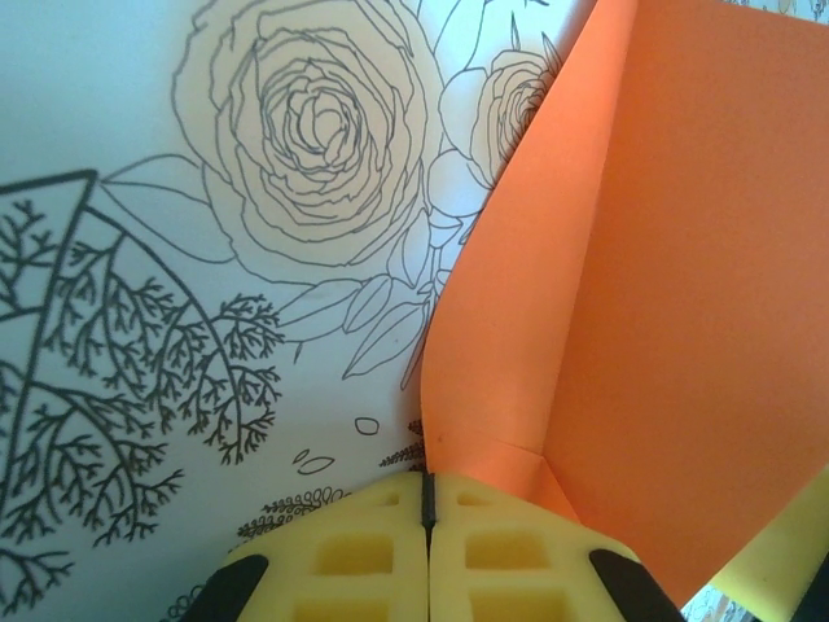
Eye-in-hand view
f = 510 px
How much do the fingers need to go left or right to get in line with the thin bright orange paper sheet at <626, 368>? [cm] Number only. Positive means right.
4.0

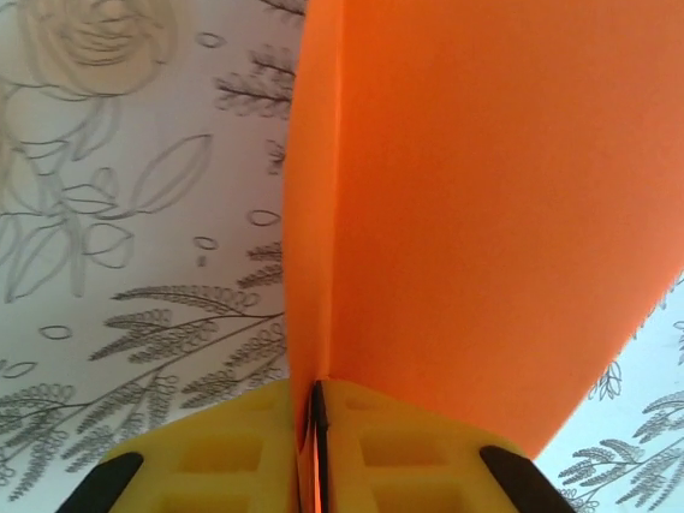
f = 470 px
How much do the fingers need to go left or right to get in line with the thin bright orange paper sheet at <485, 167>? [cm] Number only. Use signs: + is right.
3.9

